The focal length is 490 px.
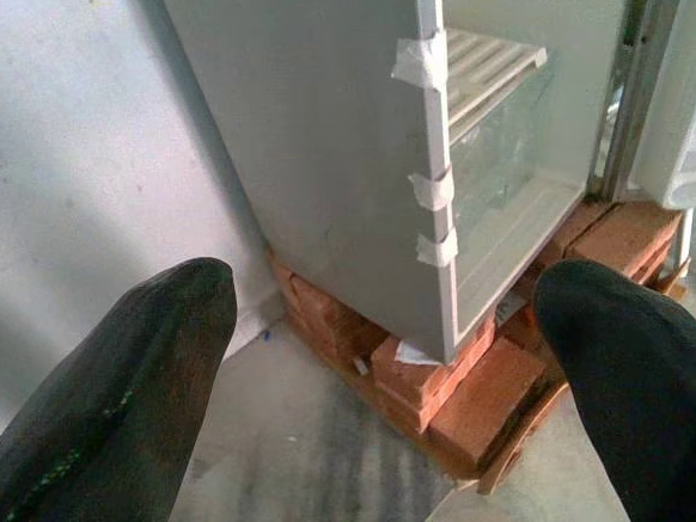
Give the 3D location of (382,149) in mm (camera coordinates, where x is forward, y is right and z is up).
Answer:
(454, 32, 104)

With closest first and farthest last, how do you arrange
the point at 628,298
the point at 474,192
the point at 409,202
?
the point at 628,298, the point at 409,202, the point at 474,192

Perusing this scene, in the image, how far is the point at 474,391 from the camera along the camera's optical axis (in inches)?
30.69

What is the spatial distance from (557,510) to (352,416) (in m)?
0.35

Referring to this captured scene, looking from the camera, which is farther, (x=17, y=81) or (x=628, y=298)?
(x=17, y=81)

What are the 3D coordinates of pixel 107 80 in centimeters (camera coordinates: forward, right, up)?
(62.3, -30.9, 23.2)

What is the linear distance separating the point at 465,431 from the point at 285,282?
40.4cm

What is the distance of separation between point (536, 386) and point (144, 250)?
0.66 meters

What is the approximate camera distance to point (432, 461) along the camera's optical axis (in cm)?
78.5

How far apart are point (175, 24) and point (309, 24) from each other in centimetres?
25.8

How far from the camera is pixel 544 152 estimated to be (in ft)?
2.66

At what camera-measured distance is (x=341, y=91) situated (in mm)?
442

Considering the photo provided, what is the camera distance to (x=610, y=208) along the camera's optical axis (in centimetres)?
82.6

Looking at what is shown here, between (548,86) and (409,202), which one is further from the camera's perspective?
(548,86)

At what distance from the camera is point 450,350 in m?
0.65

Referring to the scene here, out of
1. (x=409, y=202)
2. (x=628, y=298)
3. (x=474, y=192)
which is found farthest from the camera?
(x=474, y=192)

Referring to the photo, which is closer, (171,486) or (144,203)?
(171,486)

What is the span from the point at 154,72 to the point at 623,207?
2.544 feet

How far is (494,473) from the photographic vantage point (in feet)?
2.30

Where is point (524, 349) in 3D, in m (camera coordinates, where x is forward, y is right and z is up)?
(0.815, 0.298, -0.149)

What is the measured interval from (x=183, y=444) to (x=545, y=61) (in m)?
0.74

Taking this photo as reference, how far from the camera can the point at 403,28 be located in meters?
0.35

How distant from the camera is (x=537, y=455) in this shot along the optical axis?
0.76 metres
